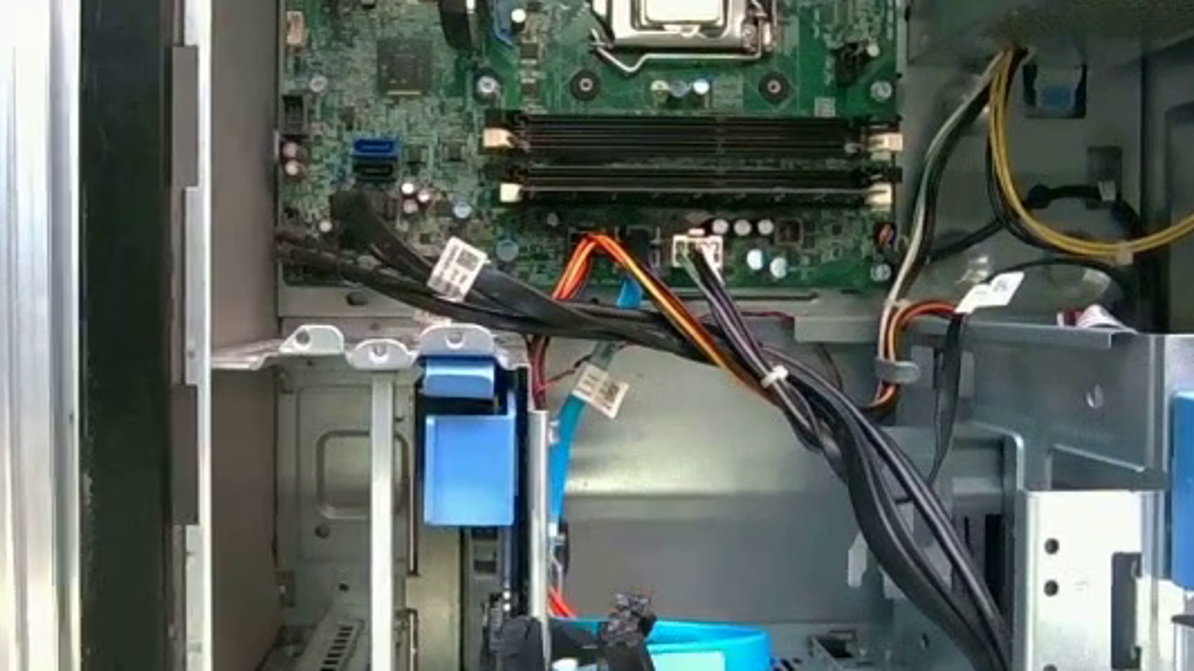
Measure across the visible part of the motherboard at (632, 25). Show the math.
True span ≈ 24.4 cm
Opposite edges: (281, 25), (894, 25)
Apparent span = 894 - 281 = 613 px
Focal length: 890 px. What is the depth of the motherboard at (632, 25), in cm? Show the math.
Distance = focal length · true span / apparent span = 890 · 24.4 / 613 = 35.4 cm
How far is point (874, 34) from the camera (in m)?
0.35
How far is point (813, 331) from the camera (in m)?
0.36
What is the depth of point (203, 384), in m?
0.20
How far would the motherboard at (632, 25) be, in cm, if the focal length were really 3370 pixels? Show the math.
Distance = focal length · true span / apparent span = 3370 · 24.4 / 613 = 134.1 cm
